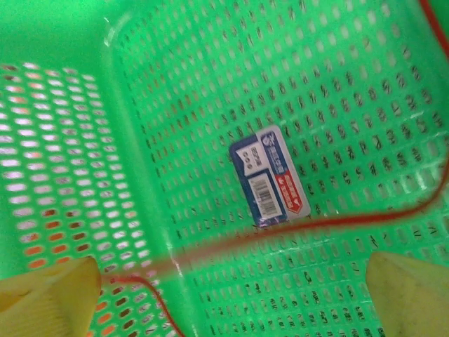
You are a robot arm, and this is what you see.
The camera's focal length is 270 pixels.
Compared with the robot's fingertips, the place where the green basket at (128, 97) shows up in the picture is higher.
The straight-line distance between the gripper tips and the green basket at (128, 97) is 16 cm.
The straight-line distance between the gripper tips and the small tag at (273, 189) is 7 cm.
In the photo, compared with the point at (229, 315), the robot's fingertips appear higher.
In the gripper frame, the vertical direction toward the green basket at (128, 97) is up.
